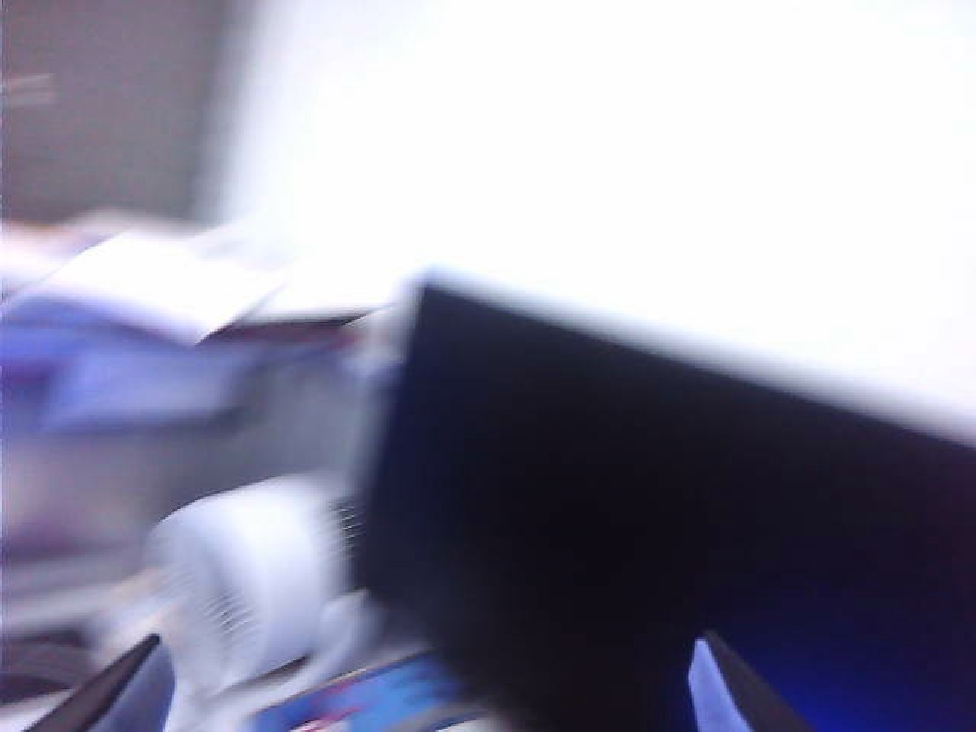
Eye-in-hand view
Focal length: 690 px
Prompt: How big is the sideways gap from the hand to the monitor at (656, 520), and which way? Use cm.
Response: right by 11.0 centimetres

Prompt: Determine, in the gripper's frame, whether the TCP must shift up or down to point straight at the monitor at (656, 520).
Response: down

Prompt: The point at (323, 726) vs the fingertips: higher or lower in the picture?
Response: lower

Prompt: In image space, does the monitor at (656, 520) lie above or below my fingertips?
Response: above

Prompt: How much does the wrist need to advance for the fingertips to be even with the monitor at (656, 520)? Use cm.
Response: 28.3 centimetres

